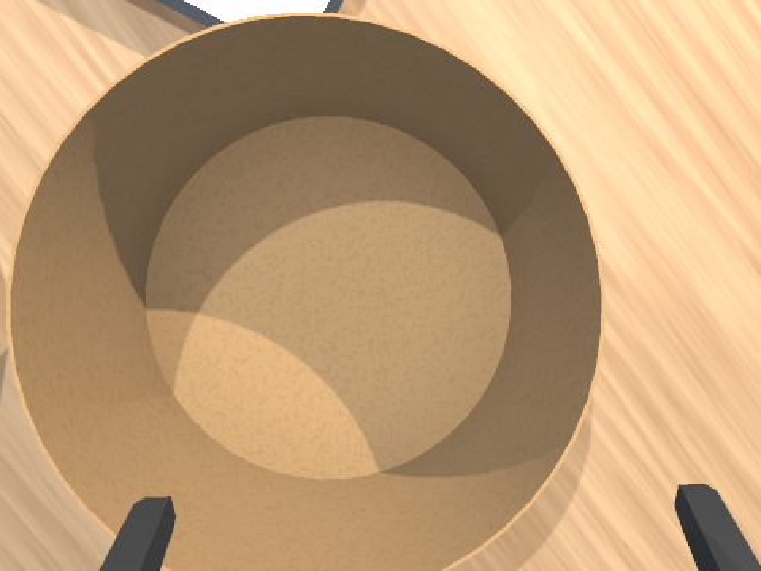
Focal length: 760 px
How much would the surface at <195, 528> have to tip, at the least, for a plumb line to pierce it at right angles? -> 89 degrees.
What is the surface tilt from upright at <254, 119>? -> 5 degrees.
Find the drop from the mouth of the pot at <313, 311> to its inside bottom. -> 114 millimetres.
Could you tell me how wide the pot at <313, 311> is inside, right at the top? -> 171 millimetres.
